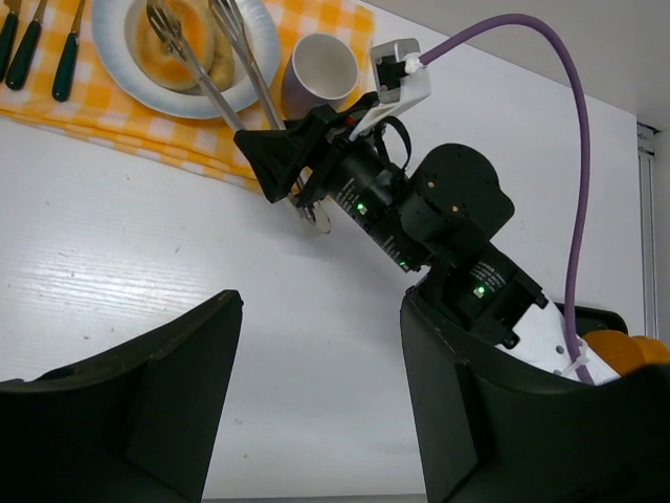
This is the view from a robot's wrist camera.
Q: Pixel column 523, row 72 further away than pixel column 119, row 413?
A: yes
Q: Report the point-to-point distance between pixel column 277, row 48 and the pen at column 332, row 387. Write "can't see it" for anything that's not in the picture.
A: can't see it
Q: At which pixel can you see any bread, and how far away, in cm? Write "can't see it" for anything that's not in the picture.
A: column 220, row 65, 49 cm
Q: Point to the plate. Write "can't see it" for anything that's not in the picture.
A: column 126, row 64
